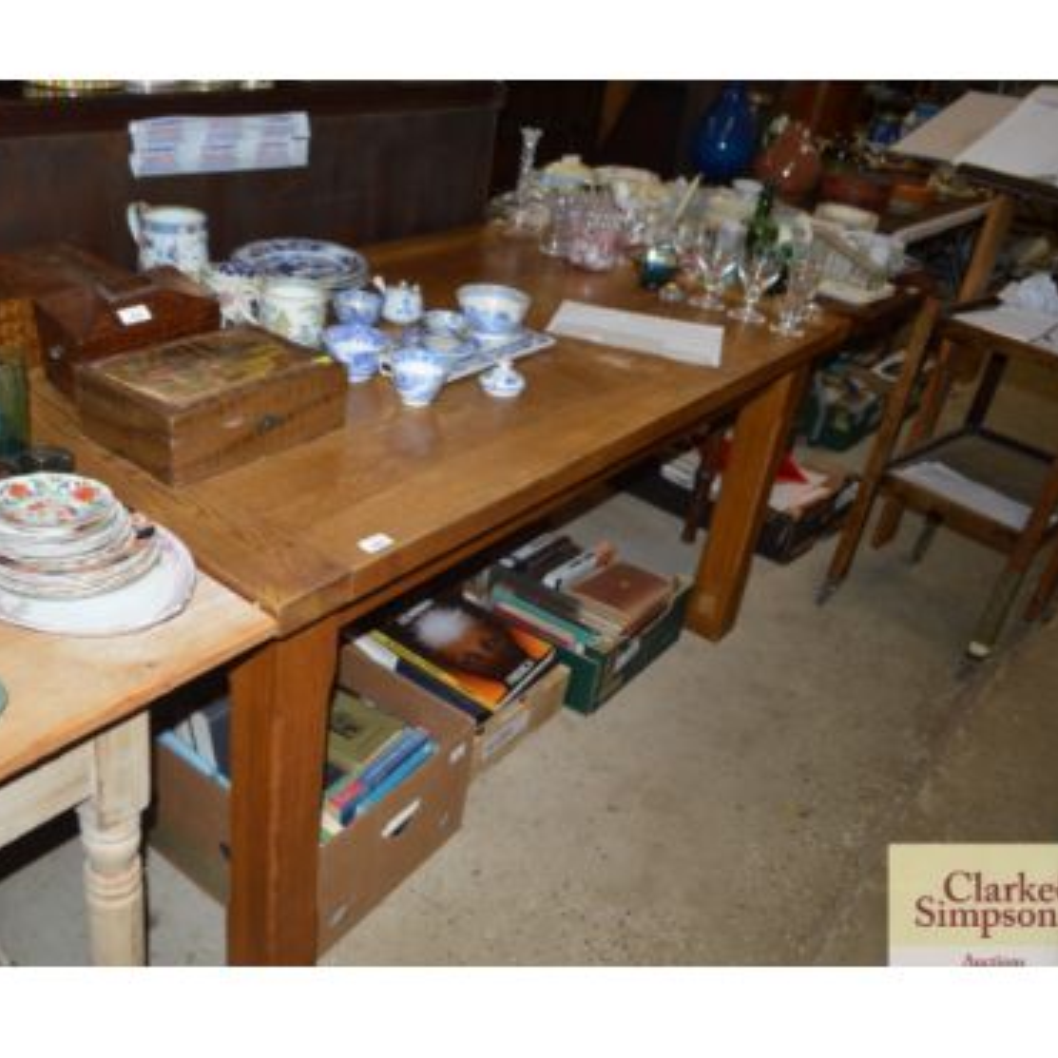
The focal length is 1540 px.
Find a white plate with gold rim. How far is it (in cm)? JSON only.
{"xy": [78, 611], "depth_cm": 162.4}
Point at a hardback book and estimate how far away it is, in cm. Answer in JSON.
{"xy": [466, 648], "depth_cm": 262.2}
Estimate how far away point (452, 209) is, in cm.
293.0
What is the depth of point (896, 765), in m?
2.75
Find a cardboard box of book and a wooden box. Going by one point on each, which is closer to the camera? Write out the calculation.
Cardboard box of book: at (346, 845), depth ≈ 214.2 cm
Wooden box: at (209, 400), depth ≈ 183.0 cm
Compare the depths: 183.0 < 214.2
Closer to the camera: wooden box
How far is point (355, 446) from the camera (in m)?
2.00
